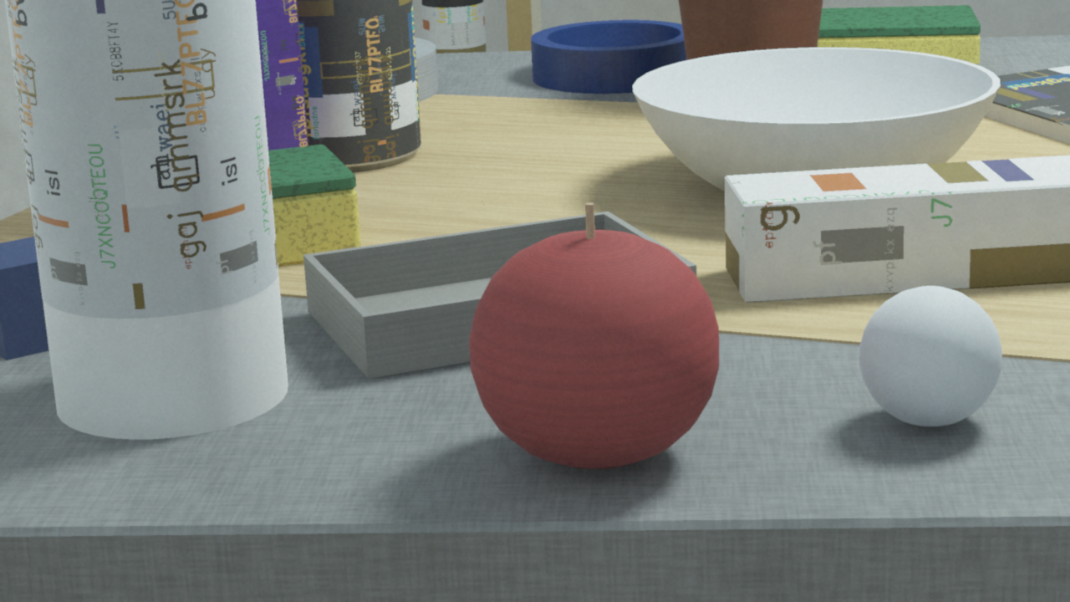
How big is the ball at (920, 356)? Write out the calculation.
True span ~ 4.2 cm
Edge pixels: (859, 356), (1001, 356)
Apparent span = 1001 - 859 = 142 px
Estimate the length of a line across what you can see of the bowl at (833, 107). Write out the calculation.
True span ~ 14.5 cm
Edge pixels: (654, 131), (998, 87)
Apparent span = sqrt((998 - 654)**2 + (131 - 87)**2) = 347 px
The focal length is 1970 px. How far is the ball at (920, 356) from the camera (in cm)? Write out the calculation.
Depth = focal length * true span / apparent span = 1970 * 4.2 / 142 = 58.3 cm
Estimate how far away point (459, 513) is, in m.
0.555
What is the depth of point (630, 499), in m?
0.559
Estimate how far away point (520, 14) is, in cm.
383.0
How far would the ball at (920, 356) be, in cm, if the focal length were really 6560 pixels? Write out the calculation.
Depth = focal length * true span / apparent span = 6560 * 4.2 / 142 = 194.0 cm
